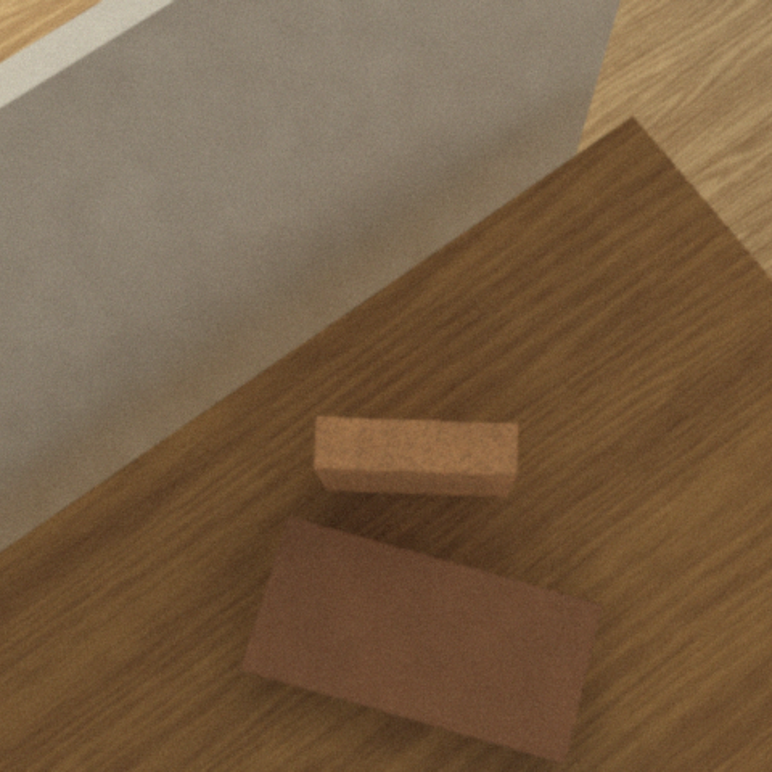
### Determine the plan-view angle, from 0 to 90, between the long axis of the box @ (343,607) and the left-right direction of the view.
Approximately 16 degrees.

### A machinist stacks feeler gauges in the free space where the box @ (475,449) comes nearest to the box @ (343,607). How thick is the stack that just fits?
Approximately 30 mm.

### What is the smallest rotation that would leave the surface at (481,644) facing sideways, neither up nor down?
Approximately 90 degrees.

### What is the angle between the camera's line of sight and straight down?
Approximately 14 degrees.

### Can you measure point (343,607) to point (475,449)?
Approximately 158 mm.

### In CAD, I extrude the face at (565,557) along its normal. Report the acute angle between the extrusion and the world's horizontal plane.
Approximately 90 degrees.

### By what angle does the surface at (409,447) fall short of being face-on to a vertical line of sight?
Approximately 0 degrees.

